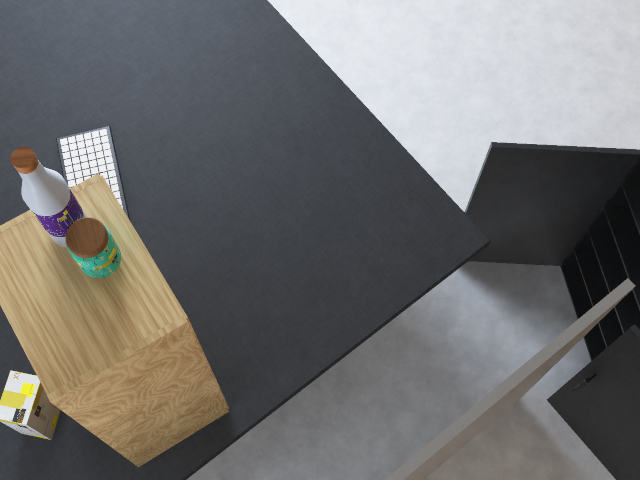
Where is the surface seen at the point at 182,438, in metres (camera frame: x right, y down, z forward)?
(-0.287, 0.414, 1.837)

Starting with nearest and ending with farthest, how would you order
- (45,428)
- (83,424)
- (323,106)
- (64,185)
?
(64,185) → (83,424) → (45,428) → (323,106)

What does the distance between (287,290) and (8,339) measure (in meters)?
0.620

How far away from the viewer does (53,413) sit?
6.003 ft

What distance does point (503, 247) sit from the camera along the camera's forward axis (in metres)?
2.601

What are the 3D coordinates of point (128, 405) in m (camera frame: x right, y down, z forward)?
(-0.312, 0.270, 1.438)

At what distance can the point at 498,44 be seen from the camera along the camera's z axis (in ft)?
9.919

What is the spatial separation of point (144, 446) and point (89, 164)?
0.713 meters

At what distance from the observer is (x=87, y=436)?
1852mm

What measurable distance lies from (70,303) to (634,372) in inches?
51.16

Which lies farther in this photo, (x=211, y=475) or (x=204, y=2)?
(x=211, y=475)

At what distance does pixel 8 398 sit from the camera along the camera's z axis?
1.707 m

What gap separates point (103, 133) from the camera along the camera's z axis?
2106 mm

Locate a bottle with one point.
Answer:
[46,195]

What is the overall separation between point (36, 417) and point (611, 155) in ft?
4.543

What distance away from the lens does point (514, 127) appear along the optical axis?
2901mm

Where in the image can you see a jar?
[93, 247]

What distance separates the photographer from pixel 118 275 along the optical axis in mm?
1293

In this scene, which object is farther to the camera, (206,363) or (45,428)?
(45,428)
